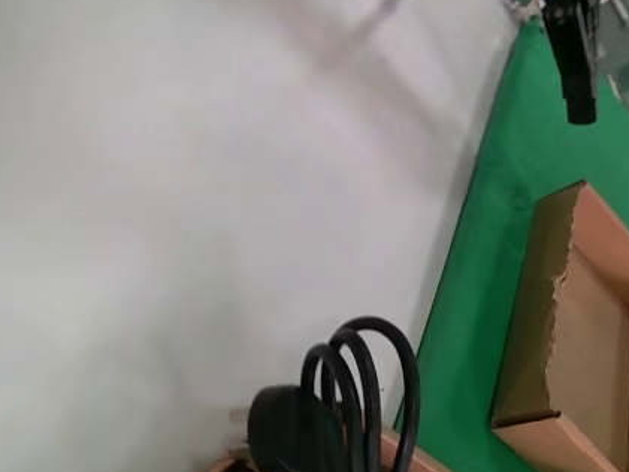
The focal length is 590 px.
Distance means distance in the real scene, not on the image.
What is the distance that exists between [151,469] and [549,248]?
0.34 metres

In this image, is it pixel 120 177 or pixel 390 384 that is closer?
pixel 120 177

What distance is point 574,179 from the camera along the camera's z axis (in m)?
0.60

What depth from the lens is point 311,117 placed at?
1.370 ft

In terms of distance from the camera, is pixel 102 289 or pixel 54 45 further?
pixel 54 45

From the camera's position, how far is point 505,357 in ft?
1.34

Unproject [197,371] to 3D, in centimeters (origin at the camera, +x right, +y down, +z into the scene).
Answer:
(-5.6, 6.6, 28.7)

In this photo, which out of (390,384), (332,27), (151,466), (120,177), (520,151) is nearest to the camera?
(151,466)

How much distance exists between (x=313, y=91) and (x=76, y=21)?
160mm

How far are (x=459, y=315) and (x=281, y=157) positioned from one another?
16.3 cm

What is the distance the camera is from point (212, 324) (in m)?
0.30

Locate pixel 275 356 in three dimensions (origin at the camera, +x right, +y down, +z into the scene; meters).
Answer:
(-0.021, 0.065, 0.317)

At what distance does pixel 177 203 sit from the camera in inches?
12.60

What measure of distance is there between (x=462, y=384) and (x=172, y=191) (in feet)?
0.72

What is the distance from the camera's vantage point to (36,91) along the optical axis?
0.978ft

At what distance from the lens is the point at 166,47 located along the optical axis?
361 millimetres

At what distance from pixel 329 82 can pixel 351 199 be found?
98 mm

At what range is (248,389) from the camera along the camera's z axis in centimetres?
30.0

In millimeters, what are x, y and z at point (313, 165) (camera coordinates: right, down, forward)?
(0, -47, 399)

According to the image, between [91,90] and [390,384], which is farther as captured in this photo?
[390,384]

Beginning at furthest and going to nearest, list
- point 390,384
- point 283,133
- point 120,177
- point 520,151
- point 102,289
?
1. point 520,151
2. point 283,133
3. point 390,384
4. point 120,177
5. point 102,289

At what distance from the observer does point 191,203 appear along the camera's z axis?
1.070 ft

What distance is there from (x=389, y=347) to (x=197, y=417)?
13.4 cm
